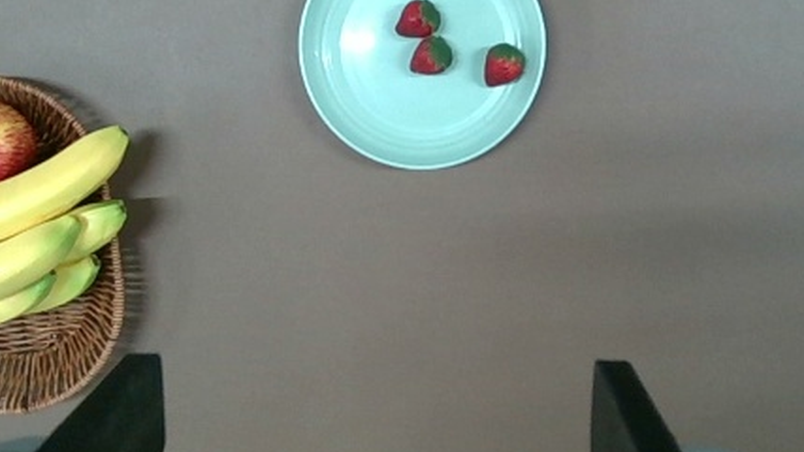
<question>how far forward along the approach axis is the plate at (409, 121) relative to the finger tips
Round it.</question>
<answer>45 centimetres</answer>
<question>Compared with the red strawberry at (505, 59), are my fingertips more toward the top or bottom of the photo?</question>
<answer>Bottom</answer>
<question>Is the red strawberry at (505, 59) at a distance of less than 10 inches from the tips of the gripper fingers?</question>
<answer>No</answer>
